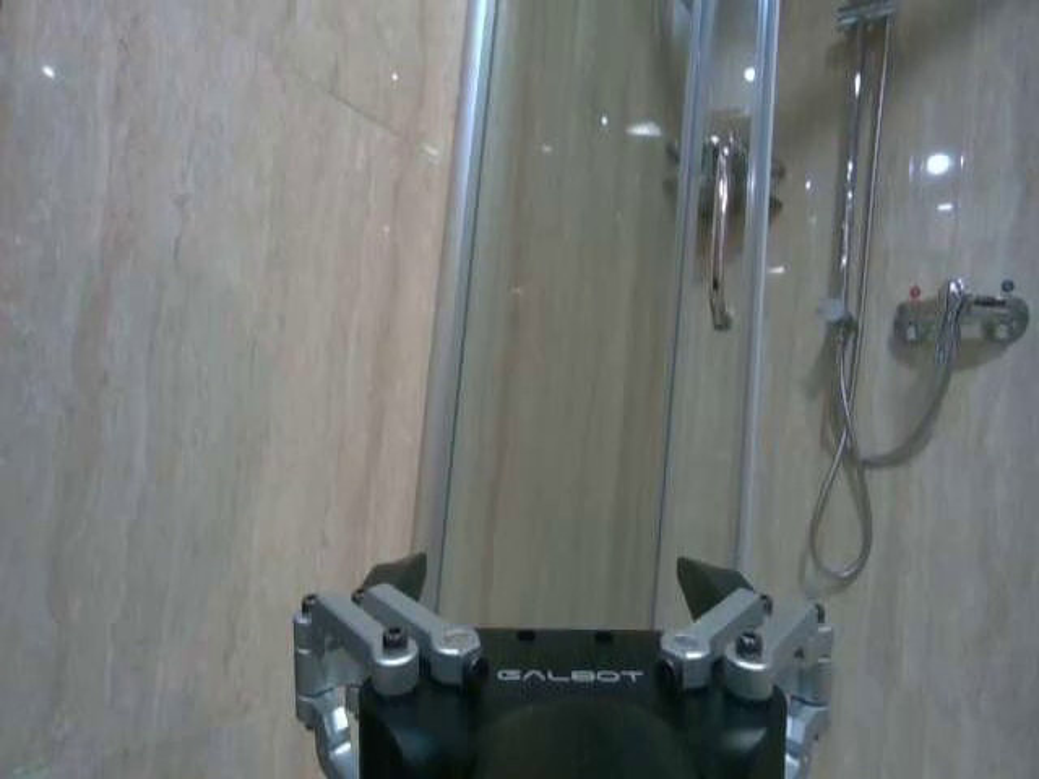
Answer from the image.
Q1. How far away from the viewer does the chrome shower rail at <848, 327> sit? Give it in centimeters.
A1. 115.5

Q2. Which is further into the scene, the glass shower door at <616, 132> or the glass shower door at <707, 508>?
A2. glass shower door at <616, 132>

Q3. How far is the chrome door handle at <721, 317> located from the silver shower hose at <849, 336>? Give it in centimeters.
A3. 78.6

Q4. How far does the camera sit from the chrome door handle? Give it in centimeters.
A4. 55.3

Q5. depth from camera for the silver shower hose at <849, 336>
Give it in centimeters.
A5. 115.3

